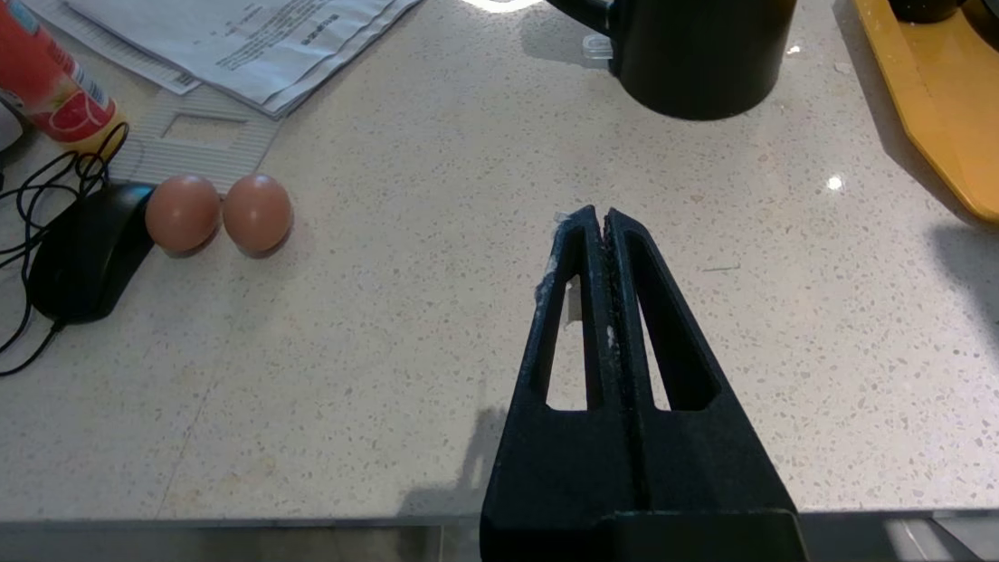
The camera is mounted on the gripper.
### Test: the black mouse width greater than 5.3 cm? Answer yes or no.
Yes.

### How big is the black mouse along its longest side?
10.5 cm.

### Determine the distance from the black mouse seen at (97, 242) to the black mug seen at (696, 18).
43.6 cm.

